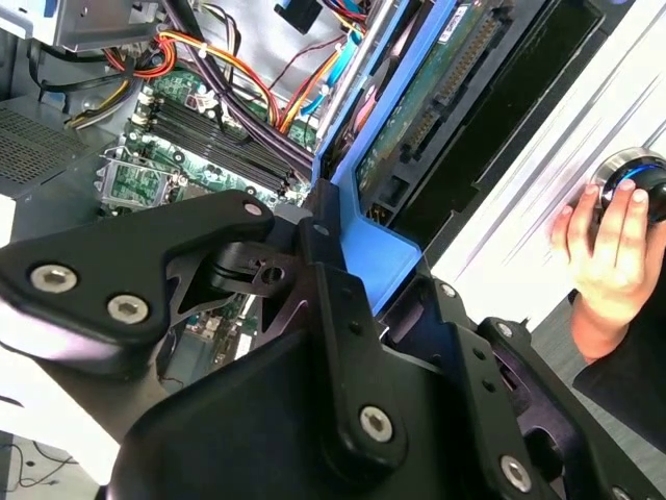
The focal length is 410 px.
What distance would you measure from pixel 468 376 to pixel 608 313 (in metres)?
0.479

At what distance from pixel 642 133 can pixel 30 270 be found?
49.9 centimetres

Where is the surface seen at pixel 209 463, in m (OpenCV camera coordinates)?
(-0.016, 0.028, 0.054)

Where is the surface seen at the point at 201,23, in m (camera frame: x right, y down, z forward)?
(-0.112, -0.192, 0.350)

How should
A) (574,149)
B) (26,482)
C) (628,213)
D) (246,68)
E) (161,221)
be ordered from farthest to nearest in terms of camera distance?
(26,482), (574,149), (628,213), (246,68), (161,221)

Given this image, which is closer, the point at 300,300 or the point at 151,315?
the point at 151,315

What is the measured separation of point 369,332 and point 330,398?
0.019 metres

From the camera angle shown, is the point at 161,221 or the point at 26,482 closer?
the point at 161,221

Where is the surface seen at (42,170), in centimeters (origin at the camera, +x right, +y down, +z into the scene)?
(-21.2, -5.6, 29.8)

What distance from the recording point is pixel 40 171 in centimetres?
29.5

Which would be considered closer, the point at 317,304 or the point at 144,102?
the point at 317,304

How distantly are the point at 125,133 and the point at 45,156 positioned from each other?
8.6 centimetres

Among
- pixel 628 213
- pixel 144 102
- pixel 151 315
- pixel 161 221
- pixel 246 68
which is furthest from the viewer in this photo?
pixel 628 213

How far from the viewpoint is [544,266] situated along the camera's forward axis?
0.476 m

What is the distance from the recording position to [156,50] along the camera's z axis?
1.100 feet

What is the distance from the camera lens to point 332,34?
35.6cm

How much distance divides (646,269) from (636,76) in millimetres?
186

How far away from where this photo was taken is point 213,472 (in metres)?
0.053

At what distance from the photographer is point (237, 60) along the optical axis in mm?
278

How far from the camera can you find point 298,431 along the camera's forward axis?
6.4 cm

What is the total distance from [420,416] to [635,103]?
443 millimetres

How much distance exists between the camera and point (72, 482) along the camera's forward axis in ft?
6.141

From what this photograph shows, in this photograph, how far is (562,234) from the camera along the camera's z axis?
43.8 cm
